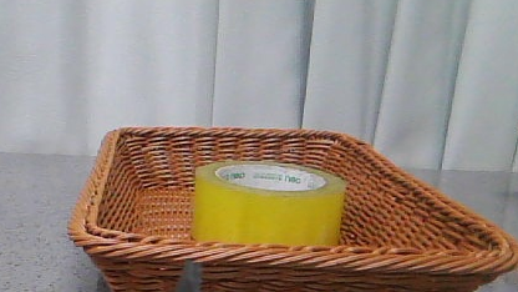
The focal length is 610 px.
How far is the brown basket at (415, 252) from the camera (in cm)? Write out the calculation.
Real size ≈ 23.8 cm
Edge pixels: (69, 227), (512, 239)
Size in pixels = √((512 - 69)² + (239 - 227)²) = 443 px
Distance from the camera = focal length × real size / size in pixels = 610 × 23.8 / 443 = 32.8 cm
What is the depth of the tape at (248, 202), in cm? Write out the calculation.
Real size ≈ 10.4 cm
Edge pixels: (194, 199), (342, 206)
Size in pixels = √((342 - 194)² + (206 - 199)²) = 148 px
Distance from the camera = focal length × real size / size in pixels = 610 × 10.4 / 148 = 42.9 cm
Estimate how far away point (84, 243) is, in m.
0.303
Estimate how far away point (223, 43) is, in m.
0.745
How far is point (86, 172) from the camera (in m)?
0.712
